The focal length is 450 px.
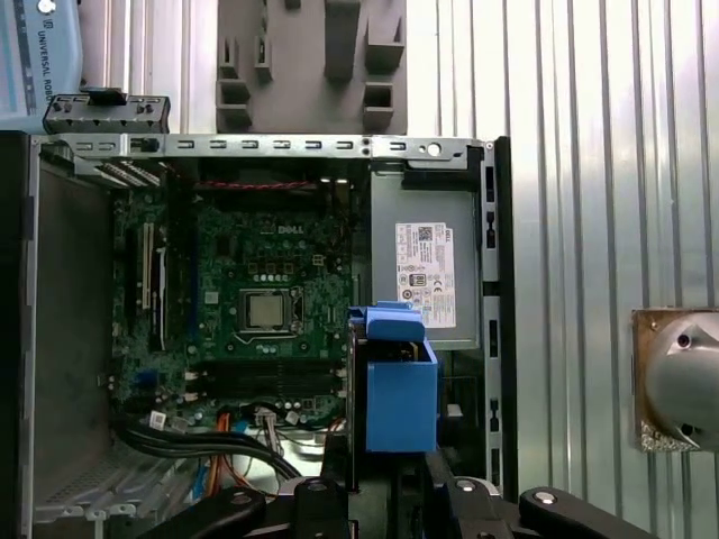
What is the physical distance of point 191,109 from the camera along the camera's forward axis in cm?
47.6

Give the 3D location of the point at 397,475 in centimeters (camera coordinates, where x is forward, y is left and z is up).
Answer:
(12.3, -1.0, -5.6)

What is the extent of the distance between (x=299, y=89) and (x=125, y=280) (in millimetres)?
272

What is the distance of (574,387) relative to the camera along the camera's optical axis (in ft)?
1.63

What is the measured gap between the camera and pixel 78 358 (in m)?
0.39

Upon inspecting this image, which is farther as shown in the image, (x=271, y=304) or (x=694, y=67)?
(x=694, y=67)

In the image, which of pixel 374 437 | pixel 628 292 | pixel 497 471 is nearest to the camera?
pixel 374 437

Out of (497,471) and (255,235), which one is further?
(255,235)

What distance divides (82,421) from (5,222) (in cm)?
19.6

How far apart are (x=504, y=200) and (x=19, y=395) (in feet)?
1.18

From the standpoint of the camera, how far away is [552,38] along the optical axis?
51.1cm

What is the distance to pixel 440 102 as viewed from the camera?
19.69 inches

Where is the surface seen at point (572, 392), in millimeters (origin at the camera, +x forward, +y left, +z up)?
(495, -238, -132)

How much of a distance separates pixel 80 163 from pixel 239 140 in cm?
14.2

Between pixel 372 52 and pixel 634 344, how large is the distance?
1.418 feet

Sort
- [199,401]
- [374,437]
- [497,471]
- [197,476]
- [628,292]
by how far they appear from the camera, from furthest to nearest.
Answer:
[628,292] → [199,401] → [197,476] → [497,471] → [374,437]

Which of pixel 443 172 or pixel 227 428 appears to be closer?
pixel 443 172

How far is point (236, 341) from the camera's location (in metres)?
0.45

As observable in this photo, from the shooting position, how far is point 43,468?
32.7 cm

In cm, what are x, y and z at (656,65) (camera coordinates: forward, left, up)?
(51.7, -34.9, 24.7)

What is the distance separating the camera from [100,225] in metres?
0.43

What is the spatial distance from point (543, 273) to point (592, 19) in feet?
1.00

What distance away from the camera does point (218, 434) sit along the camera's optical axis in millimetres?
392
